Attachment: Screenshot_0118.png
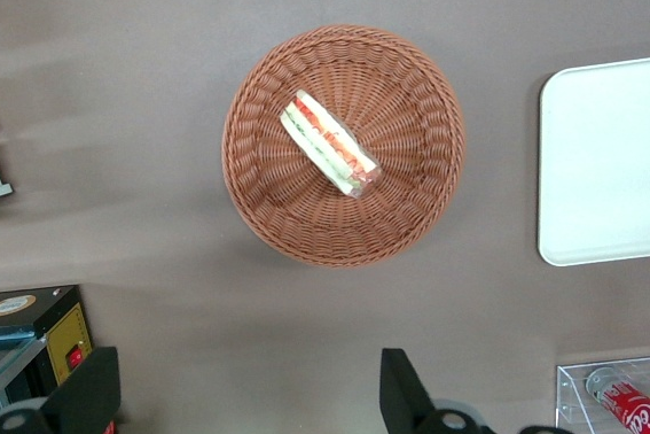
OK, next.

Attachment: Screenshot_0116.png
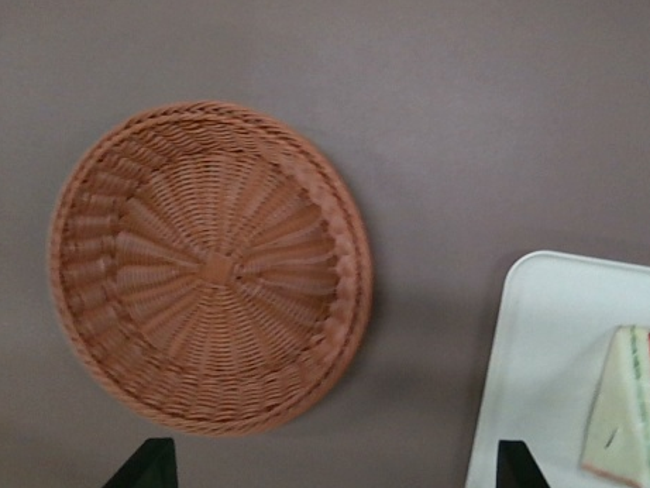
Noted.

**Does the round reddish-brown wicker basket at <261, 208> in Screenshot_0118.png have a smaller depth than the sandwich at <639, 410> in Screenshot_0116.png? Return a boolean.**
false

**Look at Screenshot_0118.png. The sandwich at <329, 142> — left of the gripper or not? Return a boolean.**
false

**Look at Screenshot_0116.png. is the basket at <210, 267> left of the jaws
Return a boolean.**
true

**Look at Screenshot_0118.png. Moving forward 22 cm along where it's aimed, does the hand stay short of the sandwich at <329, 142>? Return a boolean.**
true

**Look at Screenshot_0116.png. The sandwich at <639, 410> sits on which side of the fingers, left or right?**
right

